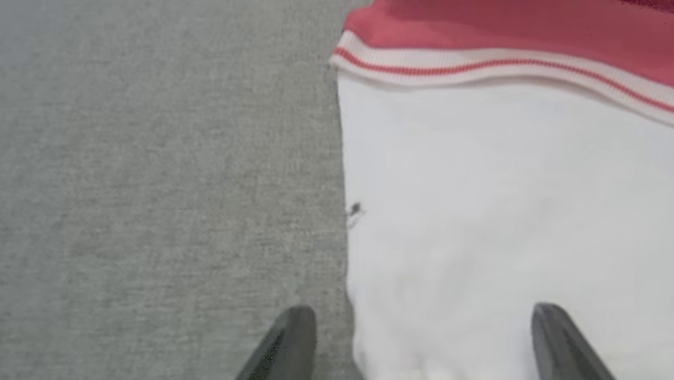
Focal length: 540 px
What's the camera's distance to the point at column 470, row 180, in inches?
5.1
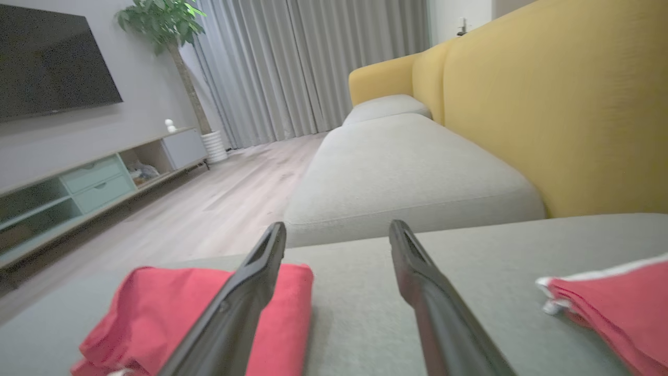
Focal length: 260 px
What's the camera's distance to the point at column 273, row 209, in inches?
59.4
